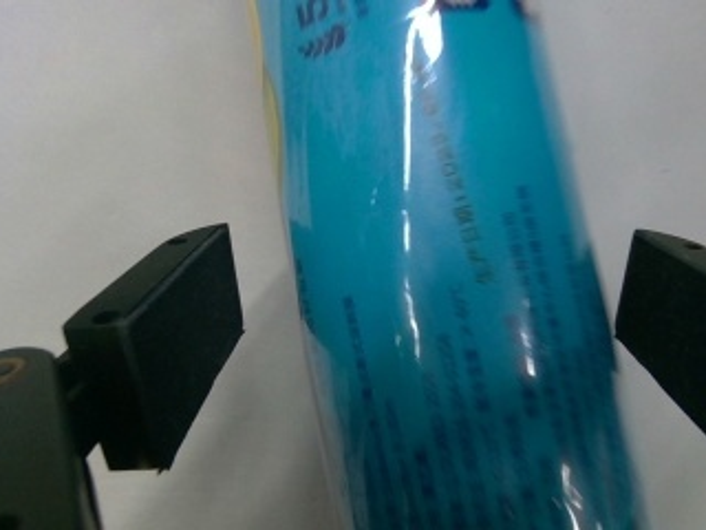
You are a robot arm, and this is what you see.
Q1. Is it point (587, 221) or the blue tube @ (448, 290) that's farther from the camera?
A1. point (587, 221)

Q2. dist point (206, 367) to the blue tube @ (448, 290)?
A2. 4.6 centimetres

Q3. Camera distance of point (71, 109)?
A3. 13.2 centimetres

